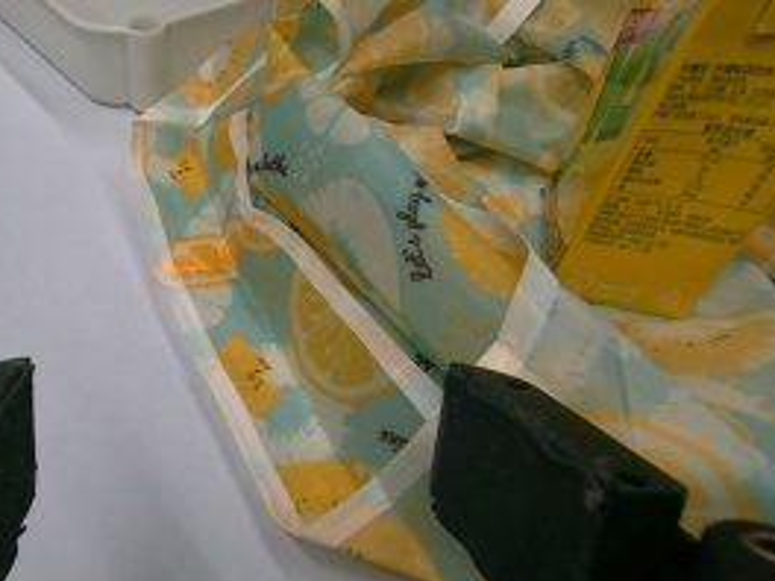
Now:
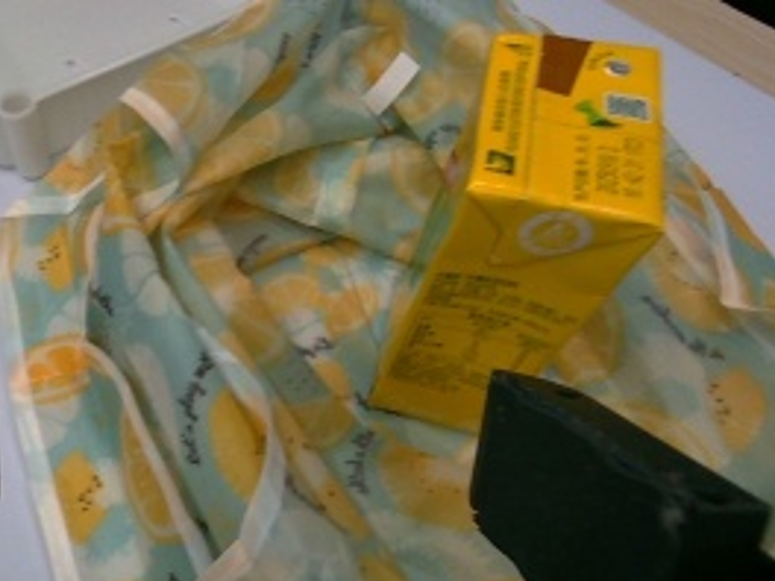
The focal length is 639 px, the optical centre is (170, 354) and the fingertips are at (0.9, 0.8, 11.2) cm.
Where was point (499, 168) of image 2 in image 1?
out of view
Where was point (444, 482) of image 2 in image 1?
[670, 341]
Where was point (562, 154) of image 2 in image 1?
out of view
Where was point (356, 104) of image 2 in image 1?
[483, 29]
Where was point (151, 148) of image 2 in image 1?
[303, 37]
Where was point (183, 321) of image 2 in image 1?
[389, 144]
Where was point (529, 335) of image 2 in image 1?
out of view
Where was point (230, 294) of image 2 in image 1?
[418, 143]
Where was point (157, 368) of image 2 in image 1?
[360, 195]
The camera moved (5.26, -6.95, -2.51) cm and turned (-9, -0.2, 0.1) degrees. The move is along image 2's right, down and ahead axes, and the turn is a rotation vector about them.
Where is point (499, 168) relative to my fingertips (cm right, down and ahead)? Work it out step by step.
In image 1: out of view, so can't triangulate
Depth ≈ 13.9 cm
Right of the camera = (x - centre x) · depth / focal length = (499 - 170) · 13.9 / 639 = 7.2 cm
Down from the camera = (y - centre y) · depth / focal length = (168 - 354) · 13.9 / 639 = -4.0 cm
From the fingertips = (right, down, depth) - fingertips = (7.2, -4.0, 13.9) - (0.9, 0.8, 11.2) = (6.3, -4.8, 2.7) cm
Between the fingers? no
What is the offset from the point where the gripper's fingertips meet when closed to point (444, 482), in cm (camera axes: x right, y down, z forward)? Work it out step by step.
In image 1: (670, 341)
Lens distortion: small
Without the rotation = (670, 341) rotated by (9, 0.2, -0.1) degrees = (681, 238)
Shift in y = 238 - 482 = -244 px
Pixels from centre = 238 - 354 = -116 px
Depth = (focal length · move down - pixels from centre · move ahead) / shift = (639 · (-6.95) - (-116) · (-2.51)) / (-244) = (-4441.05 - 291.16) / (-244) = -4732.21 / (-244) = 19.4 cm
Right of the camera = (x - centre x) · depth / focal length = (444 - 170) · 19.4 / 639 = 8.3 cm
Down from the camera = (y - centre y) · depth / focal length = (482 - 354) · 19.4 / 639 = 3.9 cm
From the fingertips = (right, down, depth) - fingertips = (8.3, 3.9, 19.4) - (0.9, 0.8, 11.2) = (7.4, 3.1, 8.2) cm
Between the fingers? no
